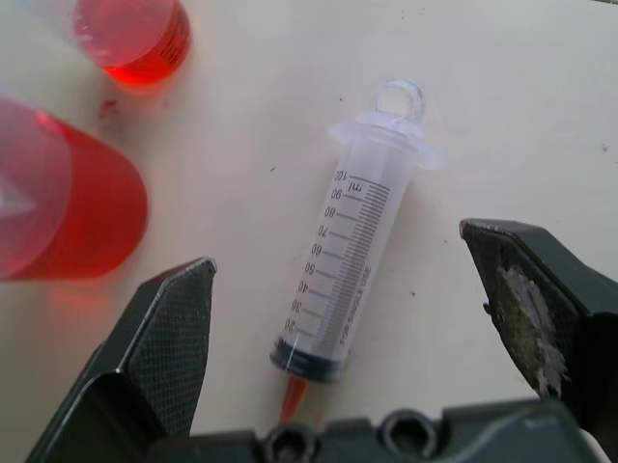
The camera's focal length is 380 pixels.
Q: Depth to the point at (x=56, y=149), please. [millimeters]
A: 148 mm
Q: For the log: distance between the point at (x=285, y=412) and the point at (x=56, y=149)? [millimeters]
A: 144 mm
Q: How far apart, point to point, are the point at (x=468, y=240) and the point at (x=201, y=366)? [millimeters]
A: 70 mm
Q: Tell me by how much the point at (x=202, y=28) is farther from the camera than the point at (x=468, y=240). [millimeters]
A: 122 mm
